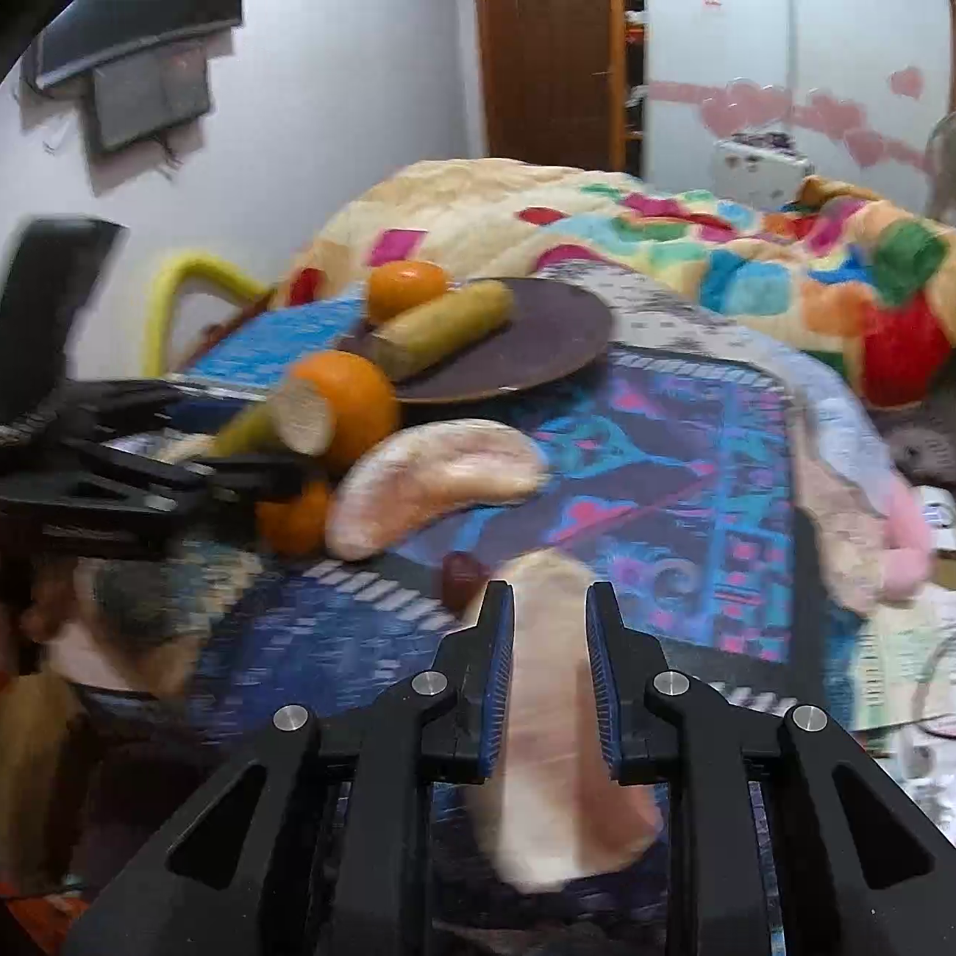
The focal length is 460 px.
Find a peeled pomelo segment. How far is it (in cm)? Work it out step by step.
Position in the image: (435, 469)
Edges: (409, 429), (441, 516)
Size in the image = √((441 − 409)² + (516 − 429)²) = 93 px
True size ≈ 4.2 cm
Depth = focal length × true size ÷ size in the image = 460 × 4.2 ÷ 93 = 20.8 cm
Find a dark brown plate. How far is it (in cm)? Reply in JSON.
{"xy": [558, 330], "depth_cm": 29.8}
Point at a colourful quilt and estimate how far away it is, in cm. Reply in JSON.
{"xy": [897, 300], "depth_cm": 43.2}
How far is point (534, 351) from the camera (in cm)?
28.4
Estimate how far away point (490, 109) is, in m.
1.99
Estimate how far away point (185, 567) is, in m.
0.17
